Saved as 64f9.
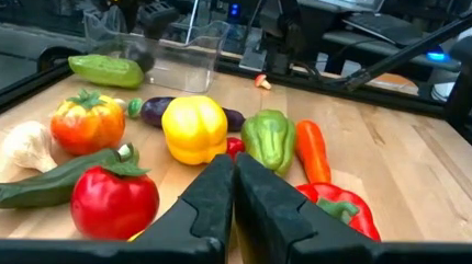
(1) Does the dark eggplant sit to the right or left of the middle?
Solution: left
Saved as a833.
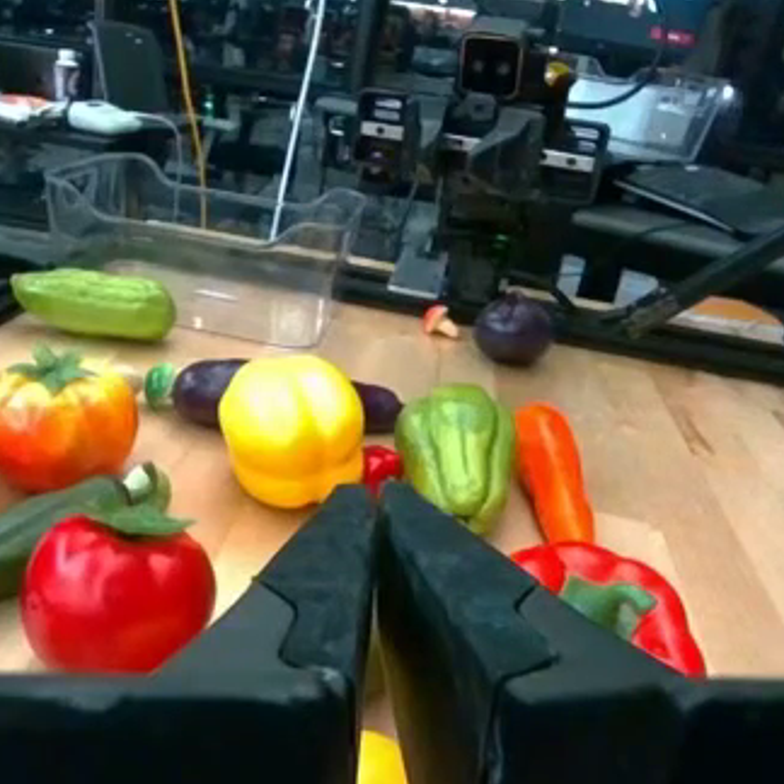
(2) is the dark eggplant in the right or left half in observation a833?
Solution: right
